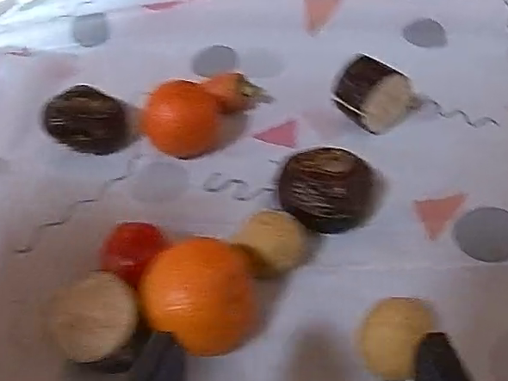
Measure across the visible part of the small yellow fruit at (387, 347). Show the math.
Real span ≈ 2.9 cm
Edge pixels: (374, 376), (411, 297)
Apparent span = sqrt((411 - 374)^2 + (376 - 297)^2) = 87 px
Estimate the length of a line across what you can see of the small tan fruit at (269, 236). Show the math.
Real span ≈ 2.6 cm
Edge pixels: (253, 215), (294, 268)
Apparent span = sqrt((294 - 253)^2 + (268 - 215)^2) = 67 px
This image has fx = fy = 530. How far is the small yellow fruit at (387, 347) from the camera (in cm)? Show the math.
Depth = focal length * real span / apparent span = 530 * 2.9 / 87 = 17.7 cm
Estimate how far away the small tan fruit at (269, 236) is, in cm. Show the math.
Depth = focal length * real span / apparent span = 530 * 2.6 / 67 = 20.6 cm
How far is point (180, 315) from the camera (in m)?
0.164
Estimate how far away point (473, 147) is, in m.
0.267
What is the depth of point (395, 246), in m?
0.218
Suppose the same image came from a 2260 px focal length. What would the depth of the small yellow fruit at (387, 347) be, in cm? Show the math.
Depth = focal length * real span / apparent span = 2260 * 2.9 / 87 = 75.3 cm
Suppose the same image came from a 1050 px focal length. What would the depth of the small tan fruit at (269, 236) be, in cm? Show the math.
Depth = focal length * real span / apparent span = 1050 * 2.6 / 67 = 40.7 cm
